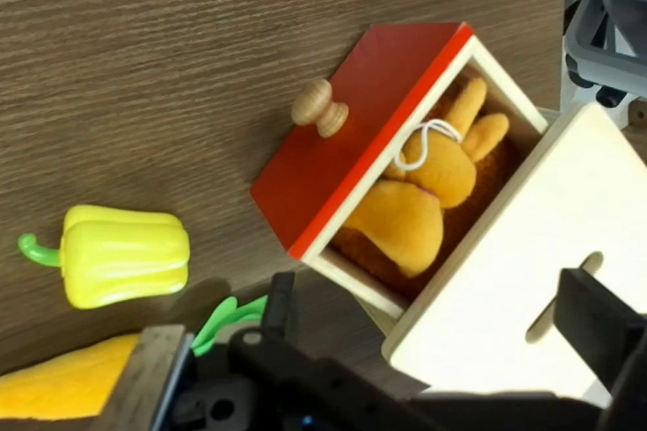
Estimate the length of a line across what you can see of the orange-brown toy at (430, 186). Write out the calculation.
Actual size ~ 8.2 cm
Endpoints: (381, 251), (485, 115)
Size in the image = sqrt((485 - 381)**2 + (251 - 115)**2) = 171 px
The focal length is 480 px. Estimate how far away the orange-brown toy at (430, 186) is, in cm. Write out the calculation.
Depth = focal length * actual size / size in the image = 480 * 8.2 / 171 = 23.0 cm
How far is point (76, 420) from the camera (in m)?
0.308
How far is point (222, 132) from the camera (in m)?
0.268
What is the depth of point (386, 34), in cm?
25.0
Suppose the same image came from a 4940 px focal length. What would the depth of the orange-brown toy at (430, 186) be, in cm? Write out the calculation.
Depth = focal length * actual size / size in the image = 4940 * 8.2 / 171 = 236.9 cm
